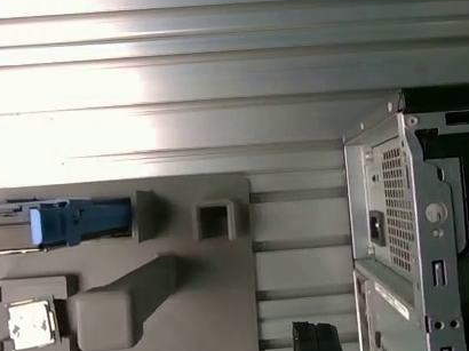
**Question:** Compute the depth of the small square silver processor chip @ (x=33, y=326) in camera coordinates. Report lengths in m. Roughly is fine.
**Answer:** roughly 0.34 m

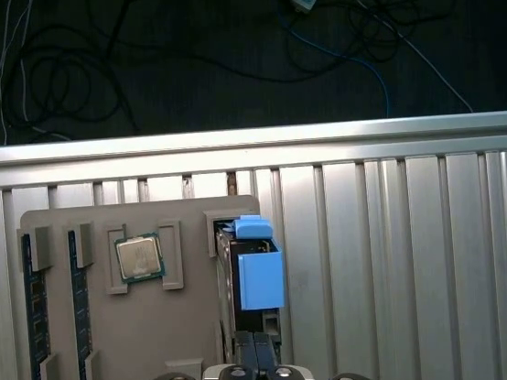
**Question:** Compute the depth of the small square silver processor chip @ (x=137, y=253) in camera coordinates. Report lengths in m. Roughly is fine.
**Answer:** roughly 0.30 m

